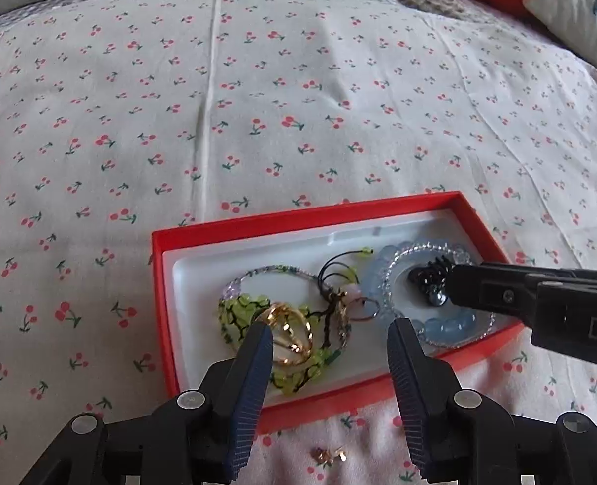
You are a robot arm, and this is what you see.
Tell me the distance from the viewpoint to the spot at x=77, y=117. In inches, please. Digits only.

11.0

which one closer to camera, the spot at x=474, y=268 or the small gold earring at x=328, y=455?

spot at x=474, y=268

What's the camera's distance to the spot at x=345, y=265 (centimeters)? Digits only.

19.0

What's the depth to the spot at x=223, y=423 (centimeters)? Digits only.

7.3

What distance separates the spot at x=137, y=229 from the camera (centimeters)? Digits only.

22.2

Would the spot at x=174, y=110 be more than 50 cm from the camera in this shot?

Nope.

